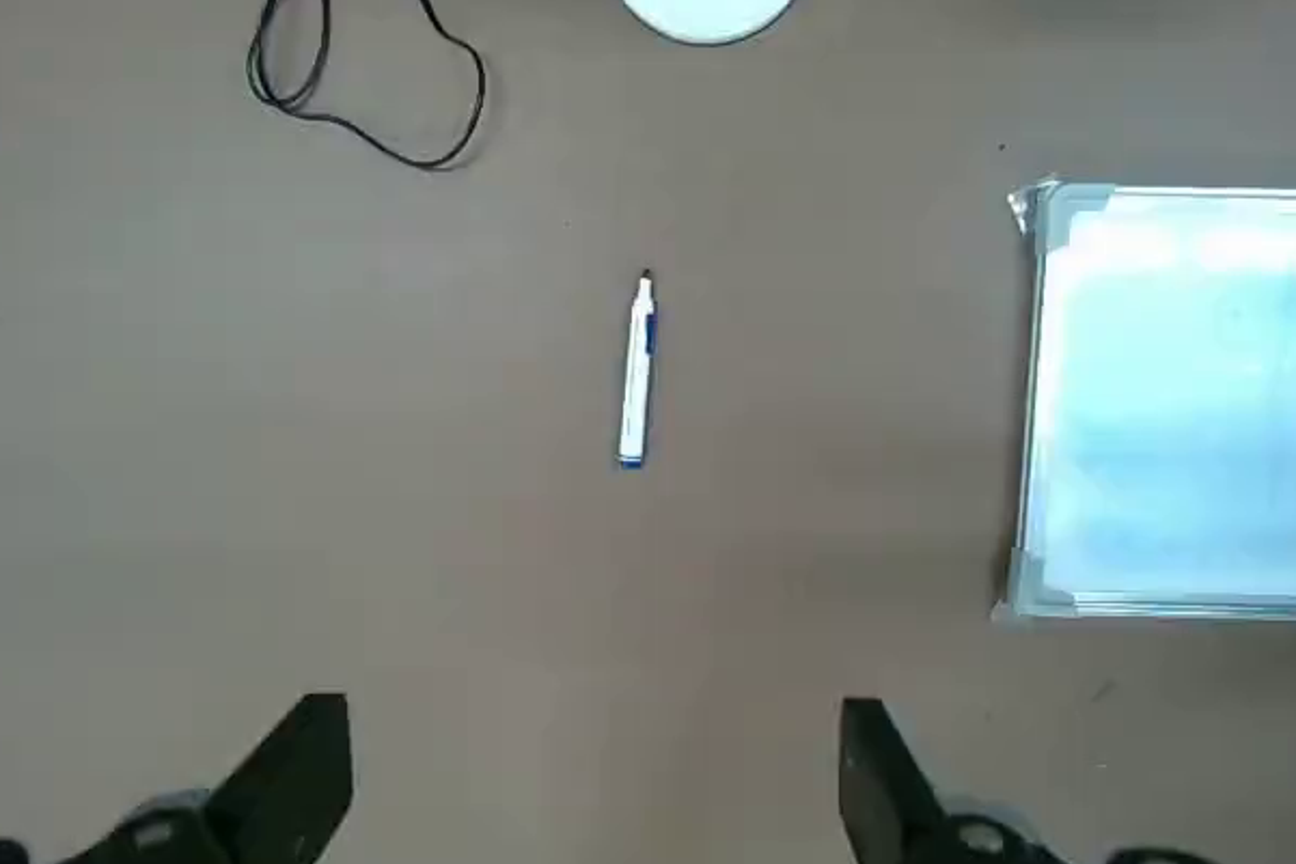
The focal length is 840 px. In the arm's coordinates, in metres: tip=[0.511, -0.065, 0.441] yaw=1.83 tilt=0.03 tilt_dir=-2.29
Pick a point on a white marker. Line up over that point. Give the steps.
White marker: pixel (643, 309)
Spot straight below the gripper: (654, 448)
Gap right in the image ≈ -0.007 m
Gap up in the image ≈ 0.097 m
Image right, in the arm's axes = (cos(yaw), sin(yaw)) = (cos(1.83), sin(1.83)) = (-0.256, 0.967)
Image up, in the arm's axes = (-sin(yaw), cos(yaw)) = (-0.967, -0.256)
Move = gap right × image right + gap up × image up = -0.007 × (-0.256, 0.967) + 0.097 × (-0.967, -0.256) = (-0.092, -0.032) m
Target = tip + move = (0.511, -0.065) + (-0.092, -0.032) = (0.419, -0.097) m
Distance to move = √((-0.092)² + (-0.032)²) = 0.097 m
Lined up already (within 0.02 m)? 0.097 ≥ 0.02, so no
